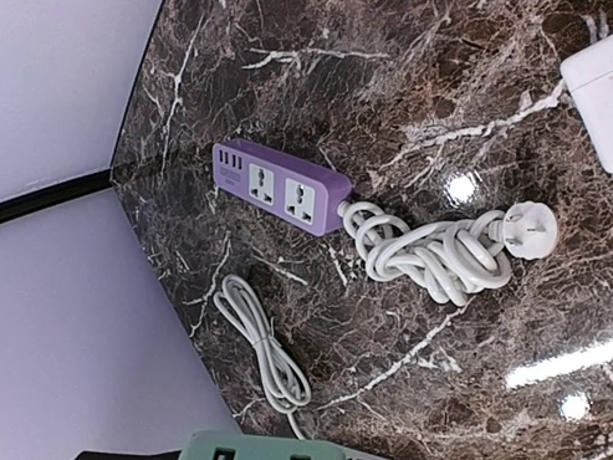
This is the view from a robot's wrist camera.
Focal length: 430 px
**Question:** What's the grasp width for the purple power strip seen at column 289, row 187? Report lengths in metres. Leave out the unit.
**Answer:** 0.056

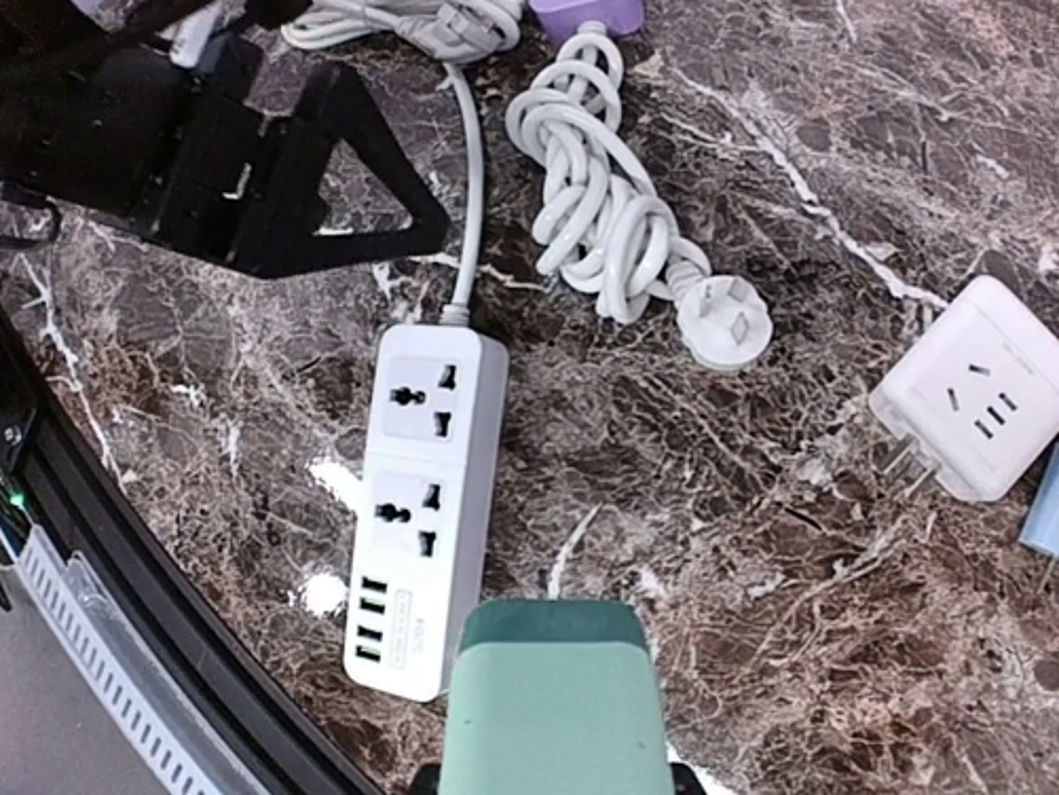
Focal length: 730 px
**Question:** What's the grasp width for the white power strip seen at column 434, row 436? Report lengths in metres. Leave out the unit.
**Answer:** 0.055

